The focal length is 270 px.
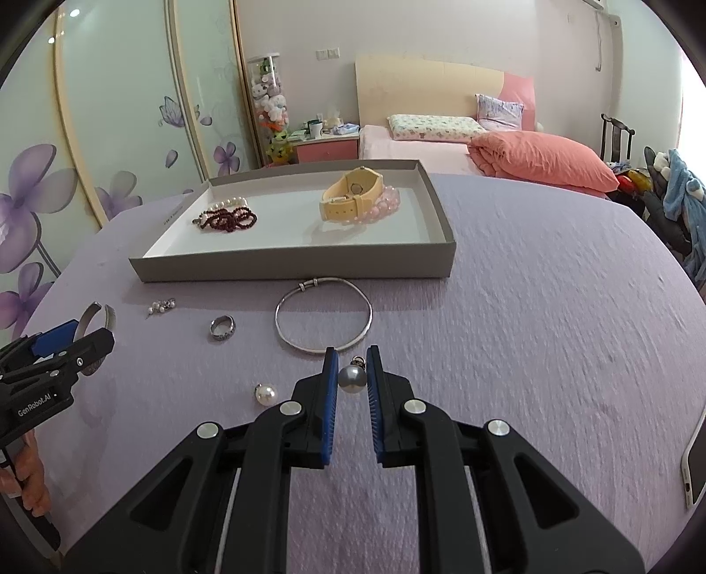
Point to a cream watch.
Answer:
(350,194)

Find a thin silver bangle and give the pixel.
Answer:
[323,320]

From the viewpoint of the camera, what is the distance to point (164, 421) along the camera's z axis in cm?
13.5

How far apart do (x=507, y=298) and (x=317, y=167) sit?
0.297 metres

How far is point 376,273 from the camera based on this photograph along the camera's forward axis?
0.696 feet

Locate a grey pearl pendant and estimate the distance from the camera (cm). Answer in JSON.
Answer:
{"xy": [351, 378], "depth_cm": 11.2}

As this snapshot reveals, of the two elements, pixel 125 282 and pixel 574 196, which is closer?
pixel 125 282

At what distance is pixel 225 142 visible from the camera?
151.5 centimetres

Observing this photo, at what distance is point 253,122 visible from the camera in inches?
71.39

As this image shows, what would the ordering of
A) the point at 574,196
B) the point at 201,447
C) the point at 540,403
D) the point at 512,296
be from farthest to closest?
the point at 574,196 → the point at 512,296 → the point at 540,403 → the point at 201,447

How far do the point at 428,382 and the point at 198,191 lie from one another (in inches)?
15.58

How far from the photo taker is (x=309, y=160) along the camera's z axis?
5.902 ft

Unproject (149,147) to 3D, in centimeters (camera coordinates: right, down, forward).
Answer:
(-93.9, -64.7, 87.3)

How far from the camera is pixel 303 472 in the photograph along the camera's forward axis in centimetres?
11.8

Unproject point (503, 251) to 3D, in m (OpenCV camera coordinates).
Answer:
(0.147, -0.034, 0.235)

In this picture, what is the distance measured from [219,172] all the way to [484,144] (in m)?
1.559

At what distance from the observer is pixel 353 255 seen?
202mm

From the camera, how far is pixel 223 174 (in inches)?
60.71

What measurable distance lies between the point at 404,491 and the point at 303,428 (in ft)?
0.277

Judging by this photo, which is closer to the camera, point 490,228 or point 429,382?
point 429,382
